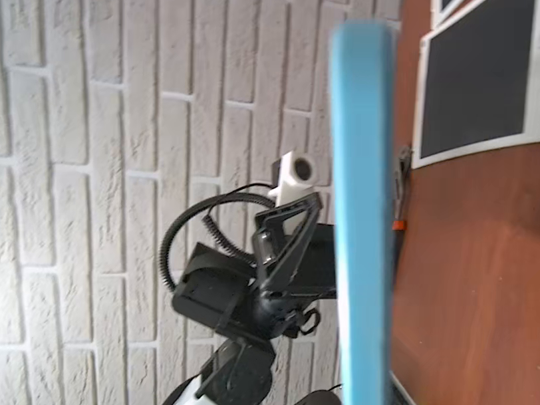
What is the true 3D distance from the spot at pixel (424, 155) to the spot at pixel (241, 369)? (Unit: millimetres)
Answer:
320
What's the additional depth of the spot at pixel (197, 13) compared with the spot at pixel (424, 155)? (Unit: millimetres)
Answer:
194
what's the real distance the spot at pixel (157, 148) to the spot at pixel (269, 367)
(Unit: millimetres)
Answer:
409
Please verify whether the lens is less than 600 millimetres from the spot at pixel (269, 367). (yes/no)
Answer:
Yes.
Give the depth of the spot at pixel (409, 132) relative to the camera. (Unit: millimetres)
Answer:
605
